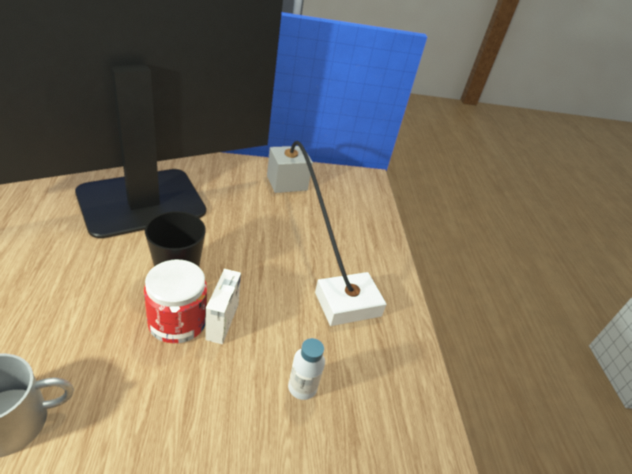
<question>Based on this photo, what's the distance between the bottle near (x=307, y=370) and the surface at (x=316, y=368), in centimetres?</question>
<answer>About 1.2 centimetres.</answer>
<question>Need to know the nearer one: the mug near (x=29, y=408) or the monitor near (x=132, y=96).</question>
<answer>The mug.</answer>
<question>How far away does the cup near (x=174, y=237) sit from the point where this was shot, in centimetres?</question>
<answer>About 79.0 centimetres.</answer>
